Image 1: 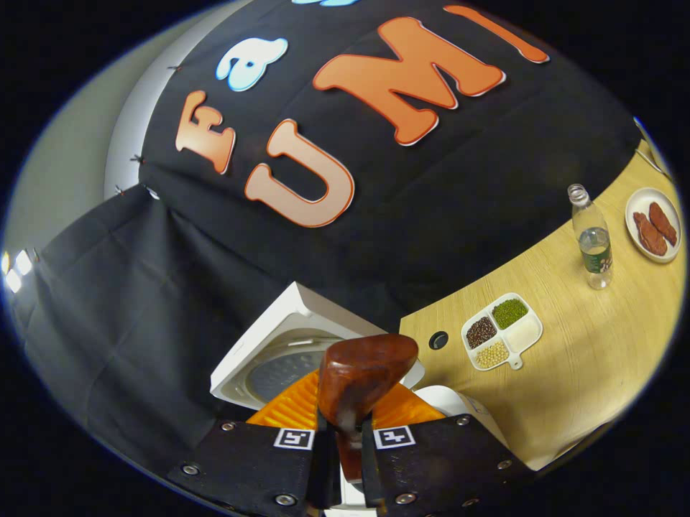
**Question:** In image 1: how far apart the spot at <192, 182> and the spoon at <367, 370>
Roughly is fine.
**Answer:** 91 centimeters

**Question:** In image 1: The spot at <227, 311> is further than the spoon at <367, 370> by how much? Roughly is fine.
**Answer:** 74 centimeters

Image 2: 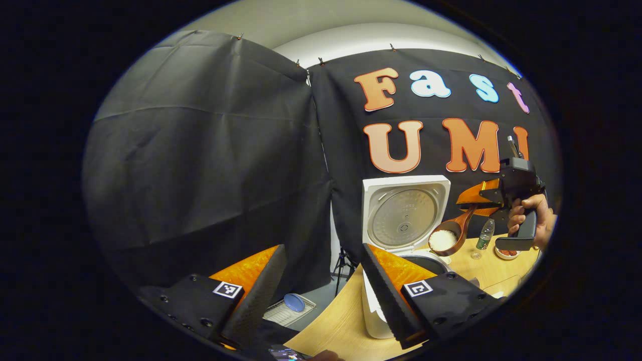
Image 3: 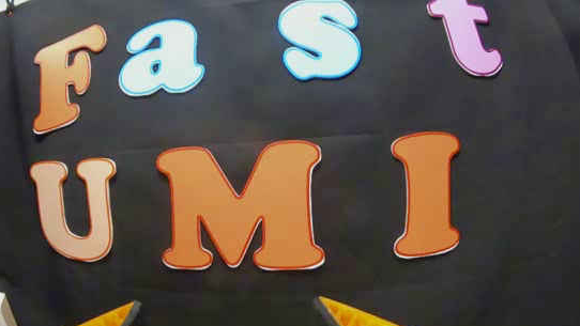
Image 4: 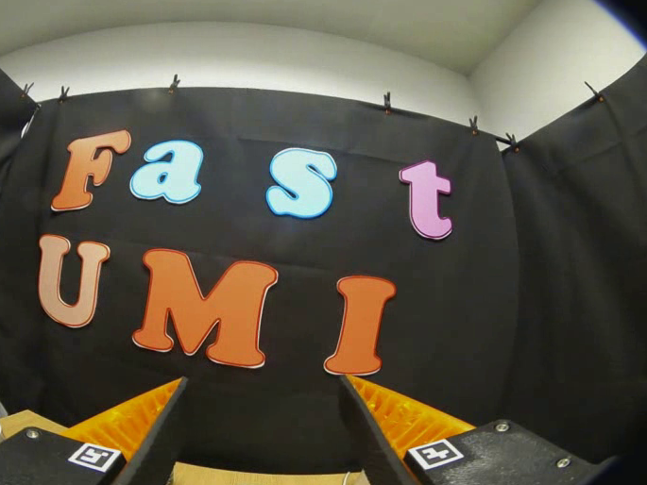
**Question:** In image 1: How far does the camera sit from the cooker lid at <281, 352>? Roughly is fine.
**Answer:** 21 centimeters

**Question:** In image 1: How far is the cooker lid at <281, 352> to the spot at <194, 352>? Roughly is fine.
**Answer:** 73 centimeters

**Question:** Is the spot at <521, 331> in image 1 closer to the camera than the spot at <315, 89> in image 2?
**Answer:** yes

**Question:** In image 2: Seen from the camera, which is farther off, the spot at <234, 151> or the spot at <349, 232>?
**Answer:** the spot at <349, 232>

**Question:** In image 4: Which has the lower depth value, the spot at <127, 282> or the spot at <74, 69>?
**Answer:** the spot at <127, 282>

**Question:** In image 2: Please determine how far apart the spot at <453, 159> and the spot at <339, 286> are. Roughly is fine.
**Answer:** 143 centimeters

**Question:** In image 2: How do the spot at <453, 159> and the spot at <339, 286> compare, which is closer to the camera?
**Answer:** the spot at <453, 159>

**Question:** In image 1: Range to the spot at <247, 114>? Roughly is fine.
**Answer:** 48 centimeters

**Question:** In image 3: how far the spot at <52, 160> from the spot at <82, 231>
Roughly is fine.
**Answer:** 24 centimeters

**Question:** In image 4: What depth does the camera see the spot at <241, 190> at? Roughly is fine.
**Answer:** 84 centimeters

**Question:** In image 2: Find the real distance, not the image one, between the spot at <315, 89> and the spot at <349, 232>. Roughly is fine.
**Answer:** 121 centimeters

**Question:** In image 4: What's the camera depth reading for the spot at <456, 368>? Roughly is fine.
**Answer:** 79 centimeters

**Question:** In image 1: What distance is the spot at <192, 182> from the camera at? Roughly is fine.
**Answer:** 67 centimeters

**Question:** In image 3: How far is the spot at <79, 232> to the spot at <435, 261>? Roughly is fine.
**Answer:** 89 centimeters

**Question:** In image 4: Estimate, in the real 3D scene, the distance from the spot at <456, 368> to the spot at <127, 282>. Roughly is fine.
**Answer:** 101 centimeters

